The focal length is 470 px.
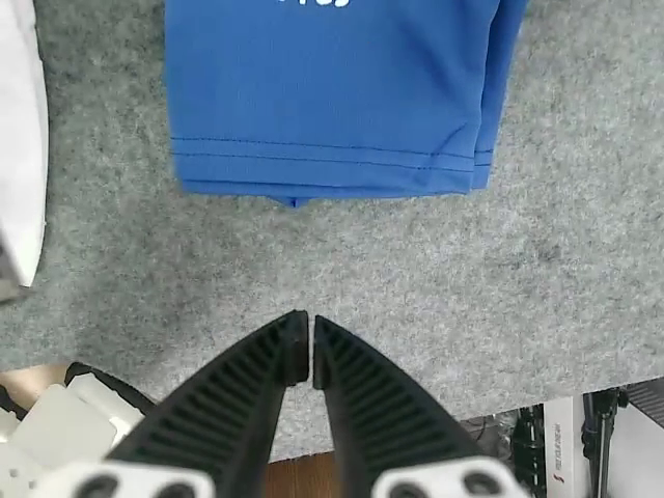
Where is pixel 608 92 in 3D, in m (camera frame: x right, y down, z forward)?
(0.138, -0.082, 0.244)

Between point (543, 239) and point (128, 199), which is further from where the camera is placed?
point (543, 239)

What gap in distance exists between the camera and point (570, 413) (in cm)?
106.8

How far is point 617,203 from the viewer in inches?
10.43

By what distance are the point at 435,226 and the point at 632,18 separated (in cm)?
14.2

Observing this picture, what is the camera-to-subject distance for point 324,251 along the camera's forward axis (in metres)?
0.250

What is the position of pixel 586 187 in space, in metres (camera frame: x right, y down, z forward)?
(0.135, -0.034, 0.259)

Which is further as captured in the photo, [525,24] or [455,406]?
[455,406]

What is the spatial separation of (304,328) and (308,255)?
0.403 ft

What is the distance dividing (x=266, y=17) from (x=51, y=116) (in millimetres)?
108

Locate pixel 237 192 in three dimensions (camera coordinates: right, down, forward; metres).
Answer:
(-0.047, -0.026, 0.208)

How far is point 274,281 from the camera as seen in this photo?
251mm

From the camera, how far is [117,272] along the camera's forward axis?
0.238 m

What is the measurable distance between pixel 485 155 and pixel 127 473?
0.207 meters

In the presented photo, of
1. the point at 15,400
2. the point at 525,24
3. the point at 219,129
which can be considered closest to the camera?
the point at 219,129

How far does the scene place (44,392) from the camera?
0.252 m

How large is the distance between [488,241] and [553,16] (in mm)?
116

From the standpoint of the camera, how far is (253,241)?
0.243 metres

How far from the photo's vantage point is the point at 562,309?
0.282 m

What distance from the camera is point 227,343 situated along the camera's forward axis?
0.259 metres

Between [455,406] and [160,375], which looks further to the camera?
[455,406]

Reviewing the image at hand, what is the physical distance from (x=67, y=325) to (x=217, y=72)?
15.2cm

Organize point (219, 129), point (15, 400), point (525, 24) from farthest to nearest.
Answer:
point (15, 400)
point (525, 24)
point (219, 129)
